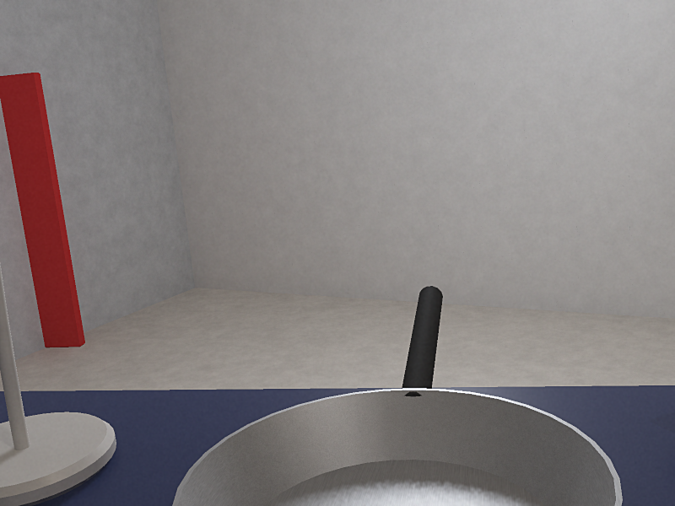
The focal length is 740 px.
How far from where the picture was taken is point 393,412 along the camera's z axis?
51.9 centimetres

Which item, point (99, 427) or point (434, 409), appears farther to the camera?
point (99, 427)

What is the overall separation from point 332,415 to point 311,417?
0.049 ft

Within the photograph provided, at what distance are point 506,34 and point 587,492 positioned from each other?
8.178 ft

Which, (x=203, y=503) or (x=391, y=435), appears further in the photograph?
(x=391, y=435)

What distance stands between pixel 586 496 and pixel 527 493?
54 mm

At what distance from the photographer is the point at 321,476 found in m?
0.496

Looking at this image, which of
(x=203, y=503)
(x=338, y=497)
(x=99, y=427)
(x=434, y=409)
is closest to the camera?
(x=203, y=503)

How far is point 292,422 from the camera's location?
505mm

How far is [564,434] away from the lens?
447mm

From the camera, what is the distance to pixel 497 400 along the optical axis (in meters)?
0.494

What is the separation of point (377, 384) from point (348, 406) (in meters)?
1.772

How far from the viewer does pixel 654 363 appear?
7.302ft

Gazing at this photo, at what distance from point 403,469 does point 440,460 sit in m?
0.027

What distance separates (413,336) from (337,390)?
0.318 ft

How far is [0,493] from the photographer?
49.0 cm

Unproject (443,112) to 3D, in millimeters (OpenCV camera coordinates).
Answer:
(409, -542, 2857)

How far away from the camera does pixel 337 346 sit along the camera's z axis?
8.665ft

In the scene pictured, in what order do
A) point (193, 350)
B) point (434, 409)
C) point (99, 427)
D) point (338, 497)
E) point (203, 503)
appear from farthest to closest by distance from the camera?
point (193, 350) > point (99, 427) > point (434, 409) > point (338, 497) > point (203, 503)

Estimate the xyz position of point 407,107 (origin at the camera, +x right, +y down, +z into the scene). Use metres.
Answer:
(0.275, -0.575, 2.926)

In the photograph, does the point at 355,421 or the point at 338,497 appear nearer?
the point at 338,497

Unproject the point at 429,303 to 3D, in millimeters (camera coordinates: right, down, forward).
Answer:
(80, 44, 643)

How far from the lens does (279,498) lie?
473 millimetres
